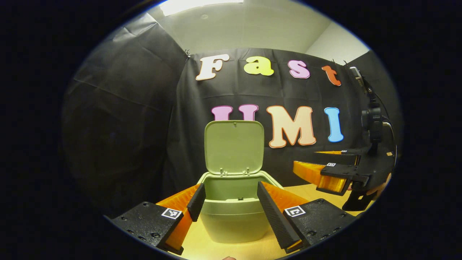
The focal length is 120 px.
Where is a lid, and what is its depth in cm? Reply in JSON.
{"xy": [235, 136], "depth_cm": 36.3}
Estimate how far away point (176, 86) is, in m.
0.798
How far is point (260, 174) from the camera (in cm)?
35.3
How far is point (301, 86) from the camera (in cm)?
67.5
